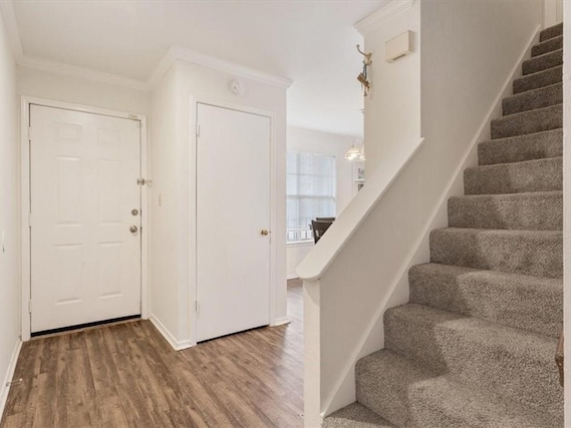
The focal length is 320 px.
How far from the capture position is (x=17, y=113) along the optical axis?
279 cm

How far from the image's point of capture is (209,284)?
284cm

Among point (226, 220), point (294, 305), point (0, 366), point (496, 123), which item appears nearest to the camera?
point (0, 366)

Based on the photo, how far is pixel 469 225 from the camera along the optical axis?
6.48 feet

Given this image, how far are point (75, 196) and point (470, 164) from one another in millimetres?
3364

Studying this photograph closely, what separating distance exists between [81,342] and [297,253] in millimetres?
3420

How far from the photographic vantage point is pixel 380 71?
2.25m

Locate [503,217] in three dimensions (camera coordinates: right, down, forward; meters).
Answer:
(1.20, 0.02, 1.82)

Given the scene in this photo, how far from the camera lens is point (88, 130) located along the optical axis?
3114 millimetres

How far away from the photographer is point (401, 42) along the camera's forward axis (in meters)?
2.03

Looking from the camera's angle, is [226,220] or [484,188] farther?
[226,220]

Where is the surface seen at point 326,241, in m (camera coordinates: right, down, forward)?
(0.19, 0.13, 1.51)

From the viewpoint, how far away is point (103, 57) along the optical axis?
2.78m

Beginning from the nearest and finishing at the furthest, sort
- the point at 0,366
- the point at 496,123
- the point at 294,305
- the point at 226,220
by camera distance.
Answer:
the point at 0,366, the point at 496,123, the point at 226,220, the point at 294,305

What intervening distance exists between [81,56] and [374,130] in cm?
255

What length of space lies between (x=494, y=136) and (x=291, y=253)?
3580 millimetres

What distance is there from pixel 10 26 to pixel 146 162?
147 centimetres

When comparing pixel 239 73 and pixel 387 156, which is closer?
pixel 387 156

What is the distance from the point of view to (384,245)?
169 cm

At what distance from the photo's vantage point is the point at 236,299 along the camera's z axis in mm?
2998

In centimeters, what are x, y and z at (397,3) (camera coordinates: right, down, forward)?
(71, -134, 209)

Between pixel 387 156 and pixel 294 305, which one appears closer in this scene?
pixel 387 156

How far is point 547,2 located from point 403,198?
279 cm
